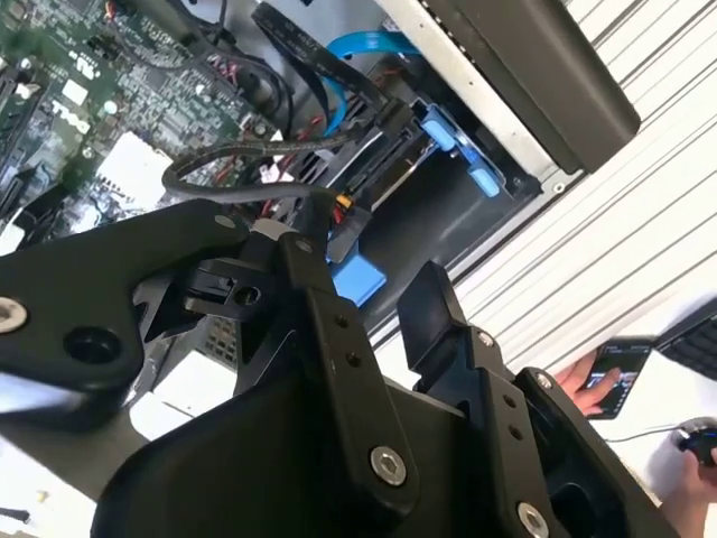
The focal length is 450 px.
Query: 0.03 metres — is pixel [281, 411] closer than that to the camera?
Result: Nope.
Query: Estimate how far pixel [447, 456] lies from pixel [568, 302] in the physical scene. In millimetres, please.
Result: 393 millimetres.
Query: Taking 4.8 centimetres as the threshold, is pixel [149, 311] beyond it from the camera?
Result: Yep.
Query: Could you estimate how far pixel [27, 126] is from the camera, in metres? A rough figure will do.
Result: 0.31 metres.
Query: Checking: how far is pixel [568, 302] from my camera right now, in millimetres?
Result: 428 millimetres.
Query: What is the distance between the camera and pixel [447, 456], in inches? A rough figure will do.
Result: 3 inches.
